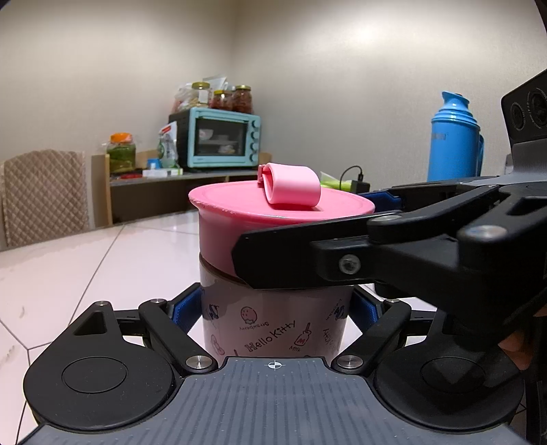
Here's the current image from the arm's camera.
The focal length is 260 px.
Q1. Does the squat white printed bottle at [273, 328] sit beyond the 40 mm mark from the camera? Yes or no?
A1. yes

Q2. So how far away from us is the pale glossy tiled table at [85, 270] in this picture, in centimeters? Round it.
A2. 29 cm from the camera.

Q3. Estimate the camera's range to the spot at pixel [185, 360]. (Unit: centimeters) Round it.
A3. It's 6 cm away.

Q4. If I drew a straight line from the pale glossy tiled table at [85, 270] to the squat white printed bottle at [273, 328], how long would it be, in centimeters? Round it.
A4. I get 33 cm.

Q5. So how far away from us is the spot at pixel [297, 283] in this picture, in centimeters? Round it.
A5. Around 8 cm.

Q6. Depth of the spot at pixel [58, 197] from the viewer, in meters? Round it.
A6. Its depth is about 0.77 m.

